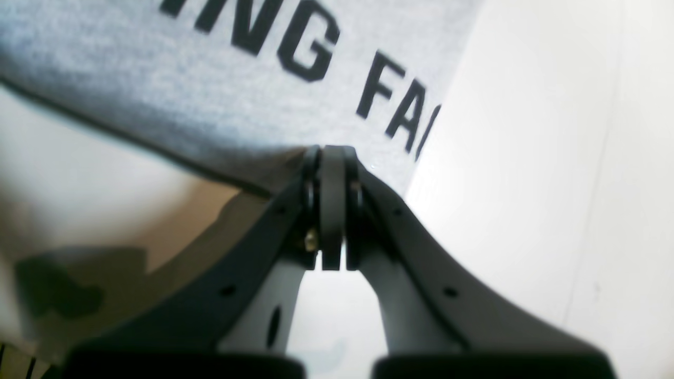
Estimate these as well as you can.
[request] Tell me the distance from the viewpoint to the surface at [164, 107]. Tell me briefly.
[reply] The surface at [164, 107] is at a depth of 115 mm.
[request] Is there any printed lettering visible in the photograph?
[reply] Yes, there is printed lettering visible in the photograph.
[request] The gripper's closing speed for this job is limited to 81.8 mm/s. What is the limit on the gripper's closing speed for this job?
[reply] The gripper's closing speed is limited to 81.8 mm/s.
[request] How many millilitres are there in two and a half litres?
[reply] There are 2,500 millilitres in two and a half litres.
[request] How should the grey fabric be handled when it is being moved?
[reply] It should be gripped securely by an edge and moved slowly so that it does not bunch up or slip.
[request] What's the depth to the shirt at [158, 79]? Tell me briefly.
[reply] The camera sees the shirt at [158, 79] at a depth of 112 mm.
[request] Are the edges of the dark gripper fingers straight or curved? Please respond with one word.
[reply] Straight
